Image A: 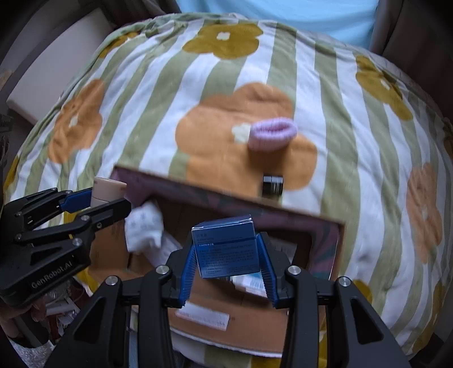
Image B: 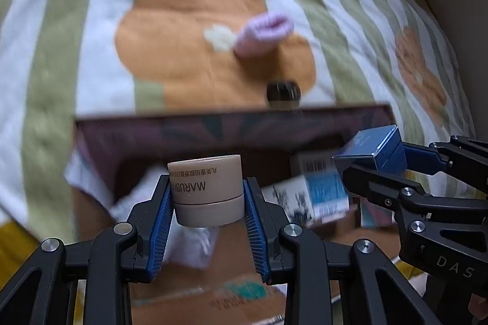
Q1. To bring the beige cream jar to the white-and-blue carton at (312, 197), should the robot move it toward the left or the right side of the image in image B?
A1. right

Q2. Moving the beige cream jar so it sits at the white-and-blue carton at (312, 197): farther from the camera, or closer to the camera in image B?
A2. farther

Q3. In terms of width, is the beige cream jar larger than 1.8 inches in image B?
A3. No.

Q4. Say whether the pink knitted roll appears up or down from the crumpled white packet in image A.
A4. up

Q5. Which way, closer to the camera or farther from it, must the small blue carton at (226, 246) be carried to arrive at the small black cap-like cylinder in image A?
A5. farther

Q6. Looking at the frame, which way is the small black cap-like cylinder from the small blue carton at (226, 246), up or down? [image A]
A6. up

